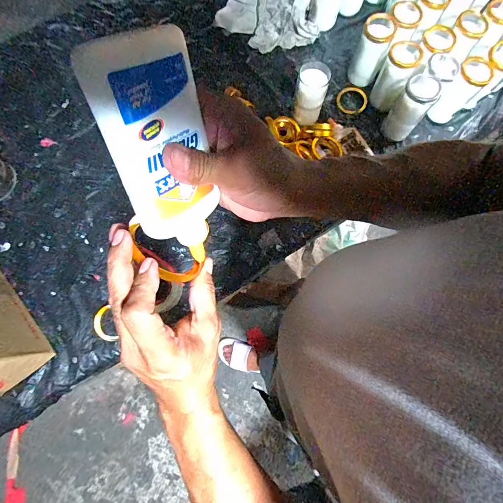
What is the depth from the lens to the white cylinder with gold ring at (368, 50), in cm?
74.2
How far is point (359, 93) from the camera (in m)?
0.783
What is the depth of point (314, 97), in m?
0.688
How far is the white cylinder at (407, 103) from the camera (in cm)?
71.9
